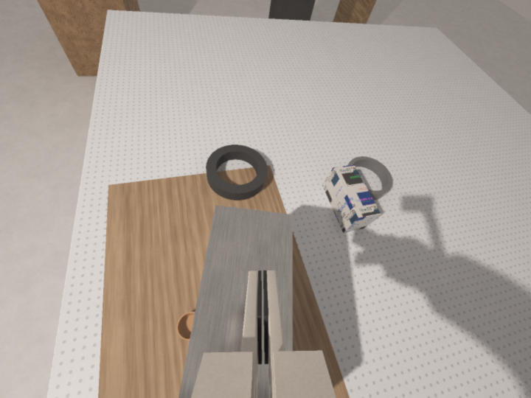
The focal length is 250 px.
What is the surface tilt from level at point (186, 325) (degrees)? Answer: ~1°
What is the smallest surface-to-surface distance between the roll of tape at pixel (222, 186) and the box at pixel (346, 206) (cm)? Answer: ~11.2 cm
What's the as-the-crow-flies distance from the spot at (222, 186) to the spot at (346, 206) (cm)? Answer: ~21.2 cm
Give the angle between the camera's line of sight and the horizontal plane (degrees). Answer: ~58°
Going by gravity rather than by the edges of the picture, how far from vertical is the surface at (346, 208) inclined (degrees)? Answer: ~0°
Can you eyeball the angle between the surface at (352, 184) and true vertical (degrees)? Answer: ~90°
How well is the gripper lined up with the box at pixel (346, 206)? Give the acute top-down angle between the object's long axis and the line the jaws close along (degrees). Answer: ~76°
